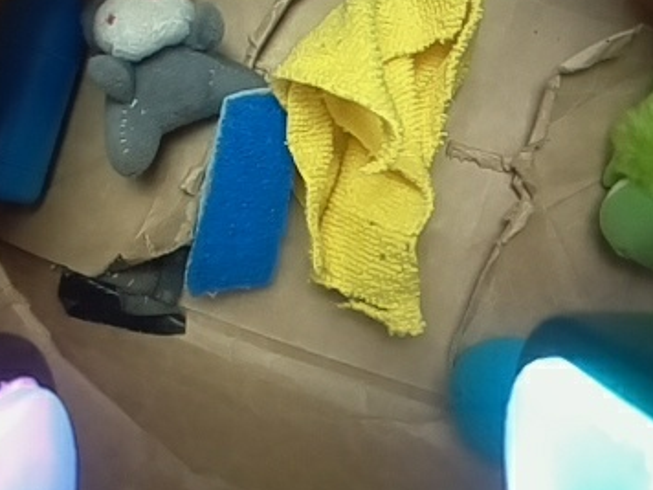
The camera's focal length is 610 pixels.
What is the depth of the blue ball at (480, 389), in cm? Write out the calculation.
Real size: about 3.5 cm
Opposite edges: (469, 448), (491, 340)
Apparent size = sqrt((491 - 469)^2 + (448 - 340)^2) = 110 px
Depth = focal length * real size / apparent size = 610 * 3.5 / 110 = 19.4 cm
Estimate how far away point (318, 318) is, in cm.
22.5
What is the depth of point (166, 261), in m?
0.219
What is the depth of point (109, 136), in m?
0.202
